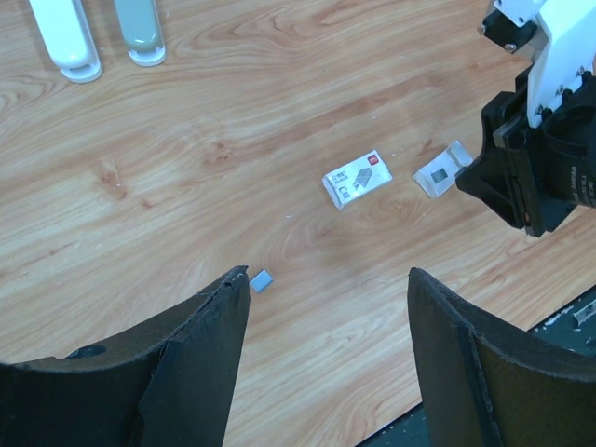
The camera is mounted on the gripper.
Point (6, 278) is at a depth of 315 millimeters.
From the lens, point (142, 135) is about 347 millimeters away.
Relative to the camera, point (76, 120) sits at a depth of 341 millimeters.
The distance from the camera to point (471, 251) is 375 millimeters.
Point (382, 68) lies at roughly 391 millimeters from the camera.
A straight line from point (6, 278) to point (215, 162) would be 178 millimeters long.
